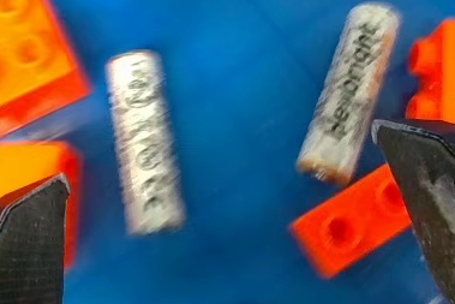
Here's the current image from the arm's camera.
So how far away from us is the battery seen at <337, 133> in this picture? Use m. Roughly 0.118 metres.
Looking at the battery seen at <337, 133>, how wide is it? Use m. I'd estimate 0.014 metres.
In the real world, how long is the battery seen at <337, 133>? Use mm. Around 51 millimetres long.
